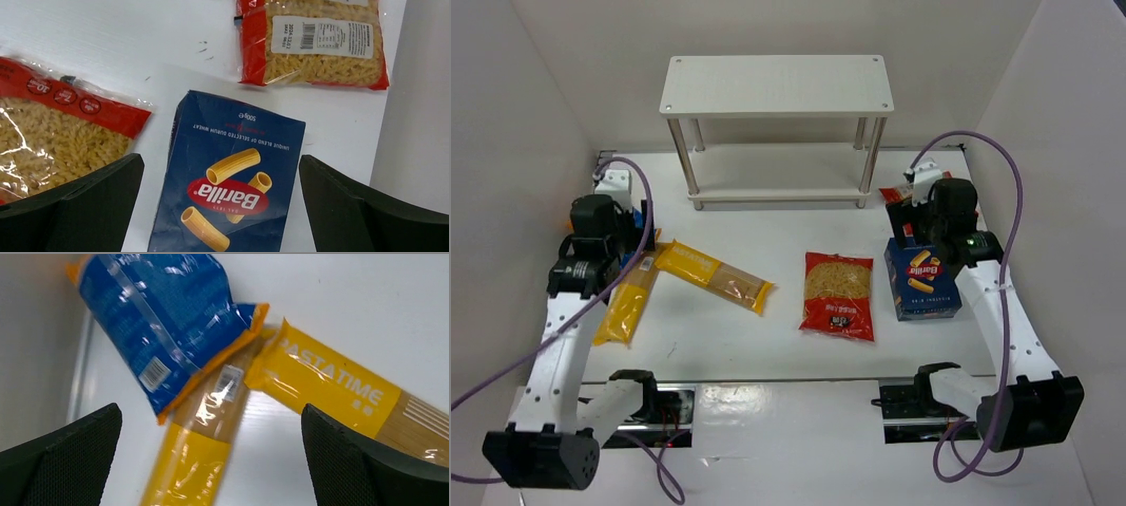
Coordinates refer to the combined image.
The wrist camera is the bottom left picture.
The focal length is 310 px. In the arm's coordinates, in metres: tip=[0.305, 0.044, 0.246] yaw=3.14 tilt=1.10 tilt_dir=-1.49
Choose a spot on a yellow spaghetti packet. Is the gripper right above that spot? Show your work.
Yellow spaghetti packet: pixel (194, 481)
Where the gripper would land: (246, 426)
Error right in the image ≈ -0.057 m
Error up in the image ≈ -0.062 m
Image right, in the arm's axes = (cos(yaw), sin(yaw)) = (cos(3.14), sin(3.14)) = (-1.000, 0.002)
Image up, in the arm's axes = (-sin(yaw), cos(yaw)) = (-0.002, -1.000)
Move = error right × image right + error up × image up = -0.057 × (-1.000, 0.002) + (-0.062) × (-0.002, -1.000) = (0.057, 0.062) m
Target = tip + move = (0.305, 0.044) + (0.057, 0.062) = (0.362, 0.106) m
Distance to move = √(0.057² + 0.062²) = 0.084 m
Lined up (within 0.02 m)? 0.084 ≥ 0.02, so no
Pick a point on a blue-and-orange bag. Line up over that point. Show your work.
Blue-and-orange bag: pixel (163, 310)
Where the gripper would land: (246, 426)
Error right in the image ≈ -0.084 m
Error up in the image ≈ 0.121 m
Image right, in the arm's axes = (cos(yaw), sin(yaw)) = (cos(3.14), sin(3.14)) = (-1.000, 0.002)
Image up, in the arm's axes = (-sin(yaw), cos(yaw)) = (-0.002, -1.000)
Move = error right × image right + error up × image up = -0.084 × (-1.000, 0.002) + 0.121 × (-0.002, -1.000) = (0.084, -0.121) m
Target = tip + move = (0.305, 0.044) + (0.084, -0.121) = (0.389, -0.077) m
Distance to move = √(0.084² + (-0.121)²) = 0.147 m
Lined up before the move (within 0.02 m)? 0.147 ≥ 0.02, so no
